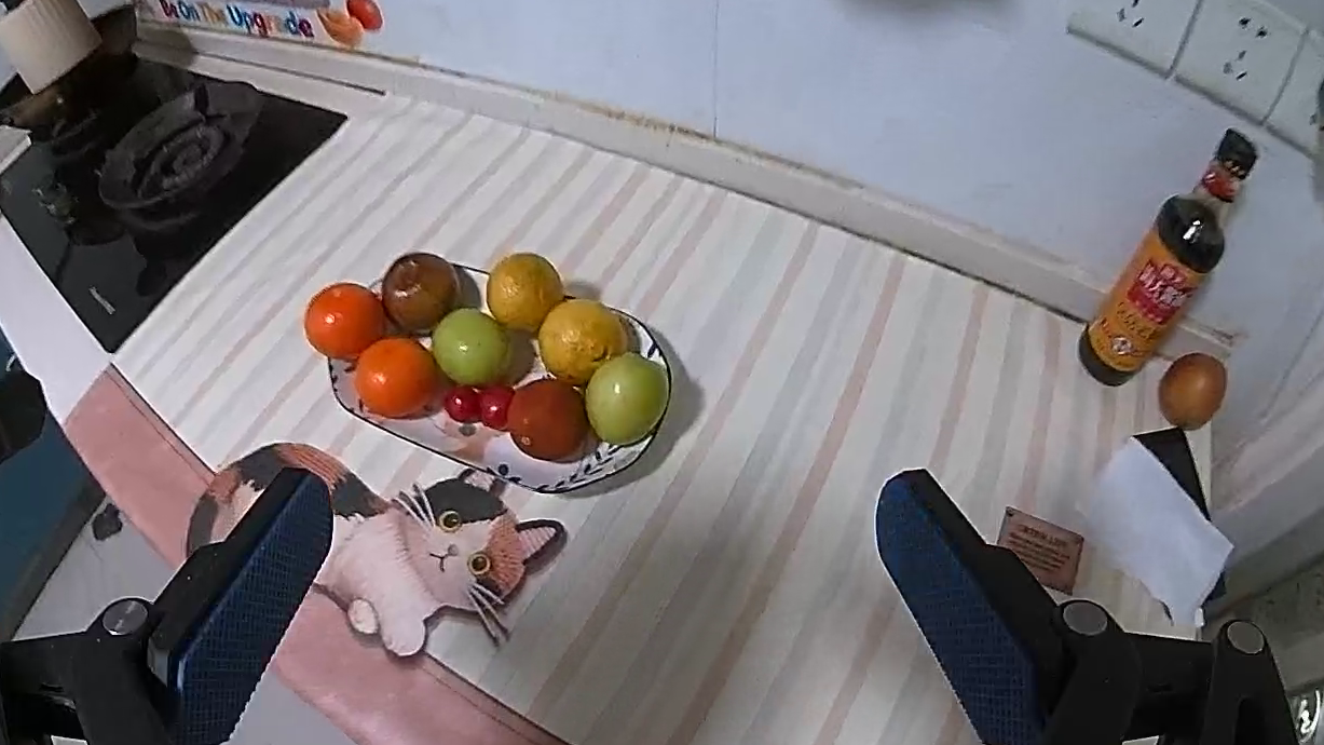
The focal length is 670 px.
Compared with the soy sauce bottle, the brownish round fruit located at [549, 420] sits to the left in the photo.
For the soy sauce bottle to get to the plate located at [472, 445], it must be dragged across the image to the left.
